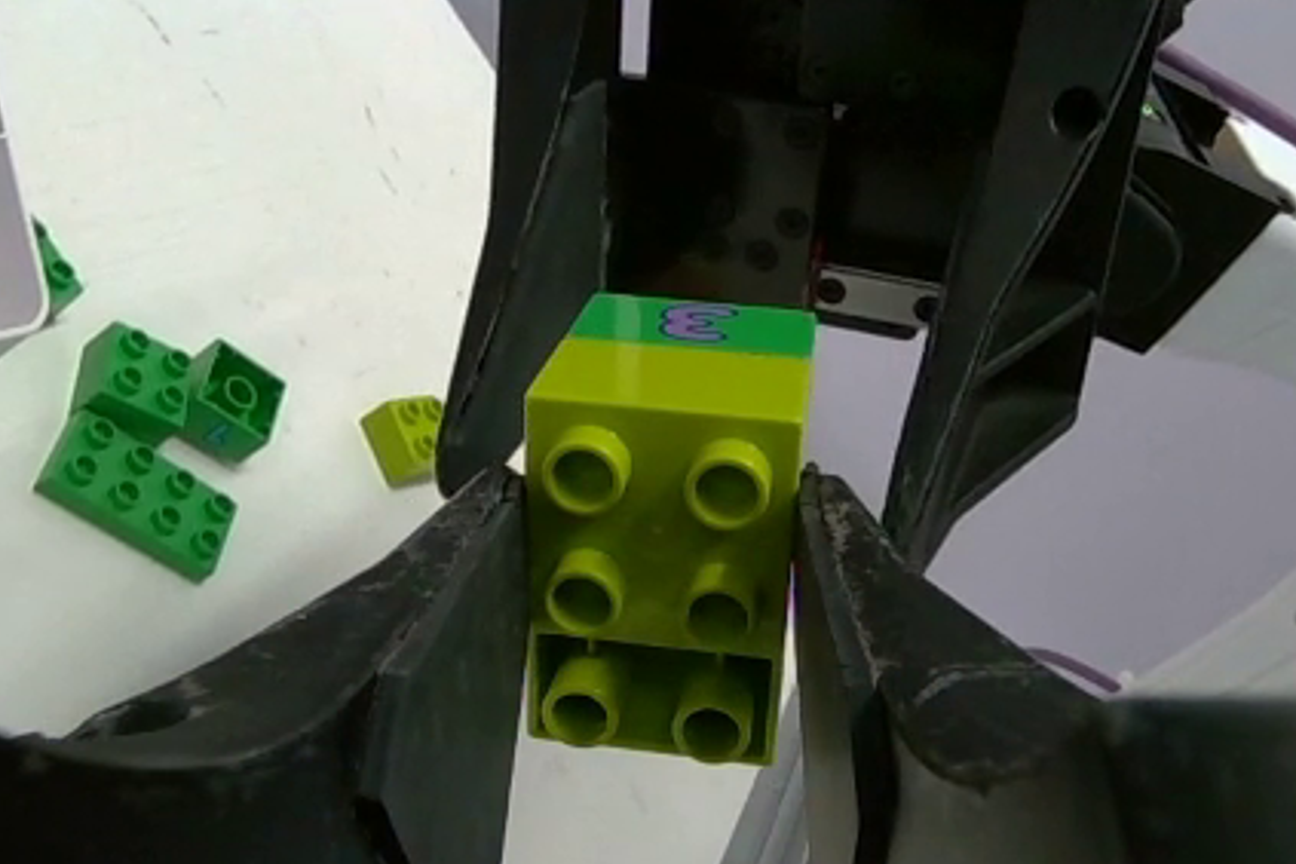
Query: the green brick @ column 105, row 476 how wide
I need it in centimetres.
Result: 3.1 cm
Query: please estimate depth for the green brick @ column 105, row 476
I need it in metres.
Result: 0.395 m
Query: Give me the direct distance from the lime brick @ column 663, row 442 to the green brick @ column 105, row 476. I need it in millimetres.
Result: 325 mm
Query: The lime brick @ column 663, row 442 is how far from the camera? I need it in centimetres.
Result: 13.4 cm
